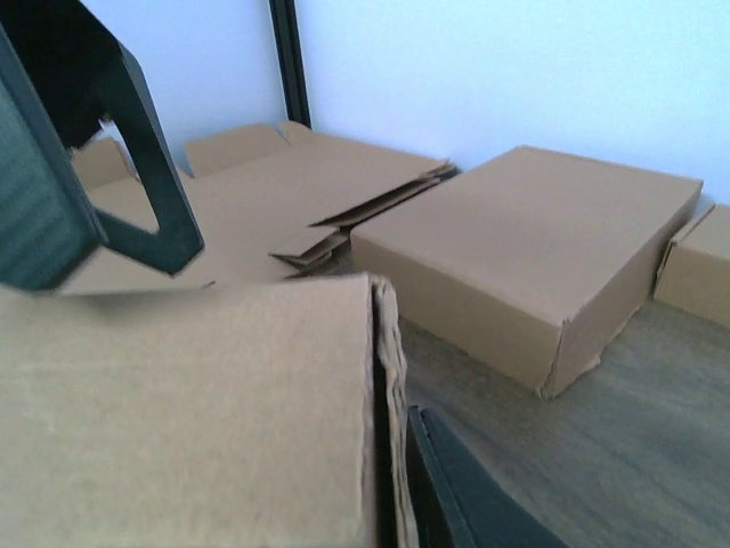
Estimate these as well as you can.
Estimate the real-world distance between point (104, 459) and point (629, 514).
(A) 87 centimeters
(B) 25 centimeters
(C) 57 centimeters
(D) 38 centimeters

(B)

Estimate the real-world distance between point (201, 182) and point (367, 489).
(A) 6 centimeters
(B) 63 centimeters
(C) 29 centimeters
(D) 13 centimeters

(B)

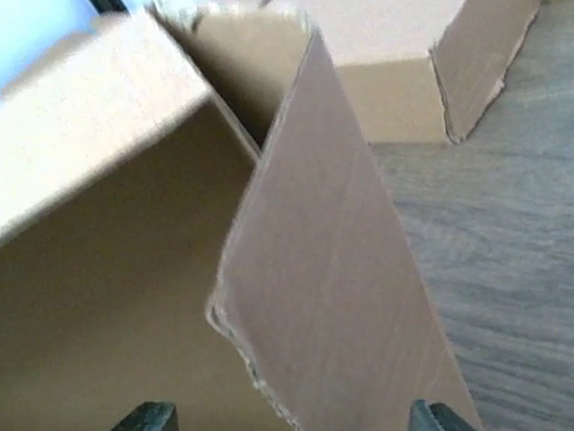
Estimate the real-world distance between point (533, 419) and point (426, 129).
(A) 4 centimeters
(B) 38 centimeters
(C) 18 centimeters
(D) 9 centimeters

(C)

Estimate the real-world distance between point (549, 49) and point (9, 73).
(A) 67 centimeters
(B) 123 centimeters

(A)

